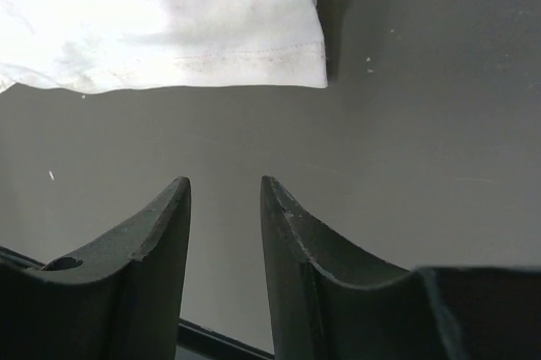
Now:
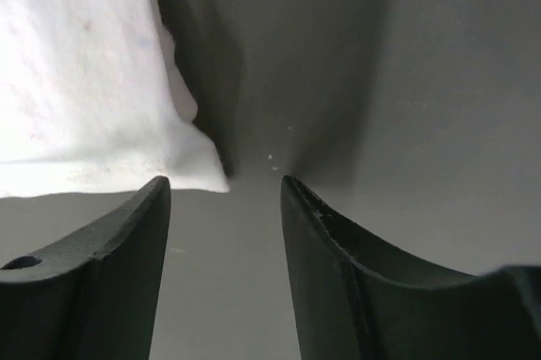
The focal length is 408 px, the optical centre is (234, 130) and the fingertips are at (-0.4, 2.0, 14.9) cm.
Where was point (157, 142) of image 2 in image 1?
[279, 27]
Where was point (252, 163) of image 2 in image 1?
[351, 64]
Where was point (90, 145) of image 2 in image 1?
[224, 20]
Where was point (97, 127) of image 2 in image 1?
out of view
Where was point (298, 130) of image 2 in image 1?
[398, 33]
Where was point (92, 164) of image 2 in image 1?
[213, 50]
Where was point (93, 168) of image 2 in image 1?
[212, 55]
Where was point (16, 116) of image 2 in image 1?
out of view
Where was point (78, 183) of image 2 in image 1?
[193, 71]
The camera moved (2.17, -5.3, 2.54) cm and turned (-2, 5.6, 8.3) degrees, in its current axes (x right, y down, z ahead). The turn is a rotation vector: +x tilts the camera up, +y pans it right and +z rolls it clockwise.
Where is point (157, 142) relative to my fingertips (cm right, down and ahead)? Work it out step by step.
Match in image 1: (279, 27)
Lens distortion: small
Corrected for the turn = (279, 27) rotated by (2, -5.6, -8.3) degrees = (223, 10)
Disparity in y = 10 - 142 = -132 px
Pixels from centre = 10 - 130 = -120 px
Depth = (focal length * move down - pixels from centre * move ahead) / disparity = (408 * (-5.3) - (-120) * 2.54) / (-132) = (-2162.4 - (-304.8)) / (-132) = -1857.6 / (-132) = 14.1 cm
Right of the camera = (x - centre x) * depth / focal length = (157 - 234) * 14.1 / 408 = -2.7 cm
Down from the camera = (y - centre y) * depth / focal length = (142 - 130) * 14.1 / 408 = 0.4 cm
Offset = (right, down, depth) - fingertips = (-2.7, 0.4, 14.1) - (-0.4, 2.0, 14.9) = (-2.3, -1.6, -0.8) cm
Between the fingers? maybe
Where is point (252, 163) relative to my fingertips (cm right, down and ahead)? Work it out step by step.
Match in image 1: (351, 64)
Lens distortion: small
Corrected for the turn = (351, 64) rotated by (2, -5.6, -8.3) degrees = (298, 38)
Disparity in y = 38 - 163 = -125 px
Pixels from centre = 38 - 130 = -92 px
Depth = (focal length * move down - pixels from centre * move ahead) / disparity = (408 * (-5.3) - (-92) * 2.54) / (-125) = (-2162.4 - (-233.68)) / (-125) = -1928.72 / (-125) = 15.4 cm
Right of the camera = (x - centre x) * depth / focal length = (252 - 234) * 15.4 / 408 = 0.7 cm
Down from the camera = (y - centre y) * depth / focal length = (163 - 130) * 15.4 / 408 = 1.2 cm
Offset = (right, down, depth) - fingertips = (0.7, 1.2, 15.4) - (-0.4, 2.0, 14.9) = (1.1, -0.8, 0.5) cm
Between the fingers? maybe
